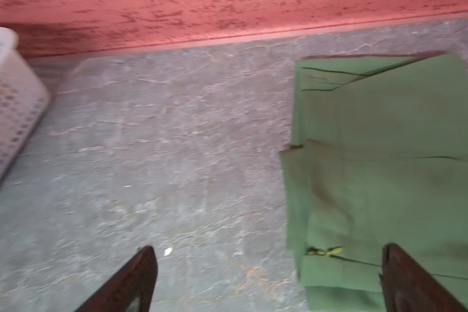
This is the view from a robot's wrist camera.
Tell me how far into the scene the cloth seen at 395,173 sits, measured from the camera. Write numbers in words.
twenty-five centimetres
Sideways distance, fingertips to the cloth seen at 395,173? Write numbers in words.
right: thirteen centimetres
